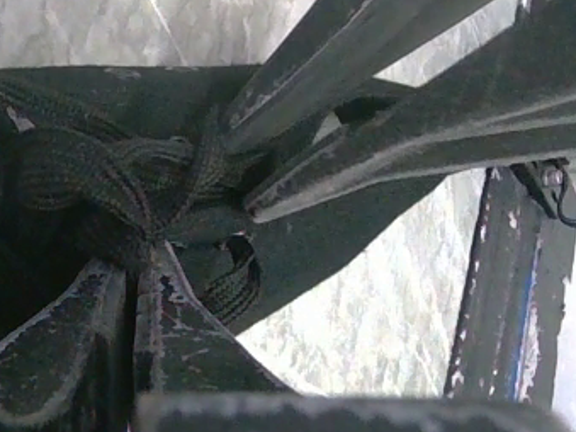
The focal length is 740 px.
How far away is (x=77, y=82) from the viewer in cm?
14.5

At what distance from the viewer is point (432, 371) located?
357 mm

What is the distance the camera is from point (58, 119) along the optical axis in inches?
5.24

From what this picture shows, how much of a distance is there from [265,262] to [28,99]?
0.079 m

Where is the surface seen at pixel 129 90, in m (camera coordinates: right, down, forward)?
(-0.033, -0.026, 0.150)

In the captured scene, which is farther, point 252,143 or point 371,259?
point 371,259

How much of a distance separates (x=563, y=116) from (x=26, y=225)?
9.7 cm

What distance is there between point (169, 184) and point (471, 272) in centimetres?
28.1

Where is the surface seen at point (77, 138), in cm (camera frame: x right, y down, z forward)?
(-3.9, -1.4, 13.1)

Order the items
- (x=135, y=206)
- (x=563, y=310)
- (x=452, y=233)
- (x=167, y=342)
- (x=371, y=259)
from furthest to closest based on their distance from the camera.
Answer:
(x=563, y=310), (x=452, y=233), (x=371, y=259), (x=135, y=206), (x=167, y=342)

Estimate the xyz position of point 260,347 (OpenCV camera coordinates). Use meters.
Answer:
(-0.010, 0.045, 0.256)

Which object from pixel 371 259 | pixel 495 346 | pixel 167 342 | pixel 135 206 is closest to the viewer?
pixel 167 342

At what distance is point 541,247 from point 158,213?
37.1 centimetres

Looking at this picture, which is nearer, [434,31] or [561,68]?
[561,68]

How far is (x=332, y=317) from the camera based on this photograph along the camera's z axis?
293 millimetres

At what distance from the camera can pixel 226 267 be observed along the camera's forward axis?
0.557ft

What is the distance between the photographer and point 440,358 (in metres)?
0.364

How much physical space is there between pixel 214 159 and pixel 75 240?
0.112ft

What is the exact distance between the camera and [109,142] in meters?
0.138

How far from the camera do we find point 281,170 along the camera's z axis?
0.488 feet

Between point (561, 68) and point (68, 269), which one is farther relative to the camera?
point (68, 269)

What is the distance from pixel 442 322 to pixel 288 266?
0.187 m

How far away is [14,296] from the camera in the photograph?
0.127 metres
